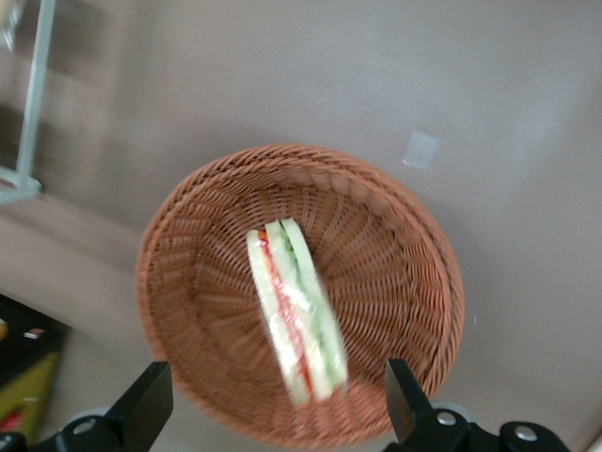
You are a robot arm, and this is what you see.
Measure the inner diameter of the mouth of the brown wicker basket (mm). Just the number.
272
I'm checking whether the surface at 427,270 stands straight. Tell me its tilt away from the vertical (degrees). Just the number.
44
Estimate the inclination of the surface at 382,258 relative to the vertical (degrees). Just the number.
71
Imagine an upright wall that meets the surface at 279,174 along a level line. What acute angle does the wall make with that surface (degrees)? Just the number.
35
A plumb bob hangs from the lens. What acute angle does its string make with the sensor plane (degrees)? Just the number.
73
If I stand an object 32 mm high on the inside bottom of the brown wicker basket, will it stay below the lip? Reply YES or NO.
YES.
